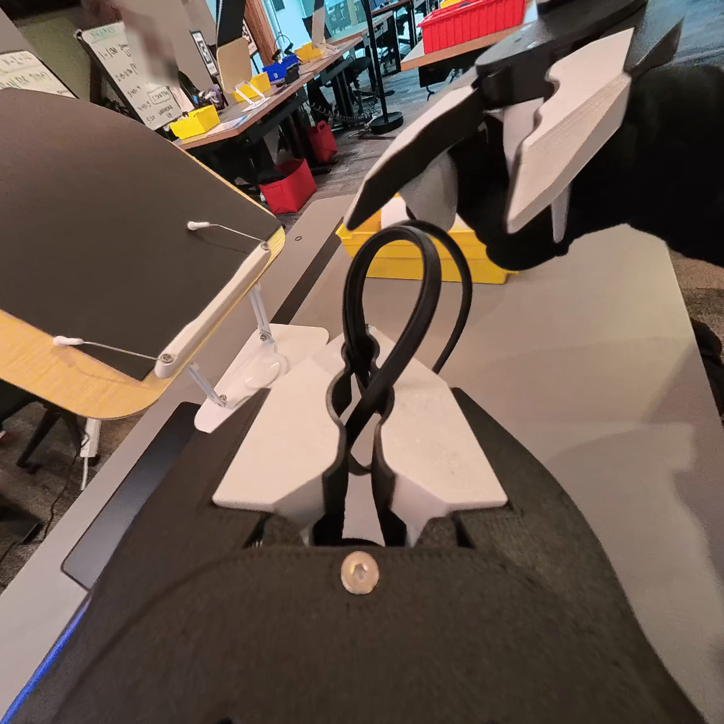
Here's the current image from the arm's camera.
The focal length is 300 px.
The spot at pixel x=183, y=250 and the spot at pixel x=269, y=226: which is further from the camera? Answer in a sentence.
The spot at pixel x=269, y=226 lies farther out.
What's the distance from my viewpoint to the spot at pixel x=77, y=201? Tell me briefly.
Estimated at 340 mm.
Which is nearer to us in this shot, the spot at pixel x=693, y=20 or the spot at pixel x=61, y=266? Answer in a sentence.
I'd say the spot at pixel x=61, y=266.
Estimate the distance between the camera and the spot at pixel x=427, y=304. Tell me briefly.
Around 87 mm.
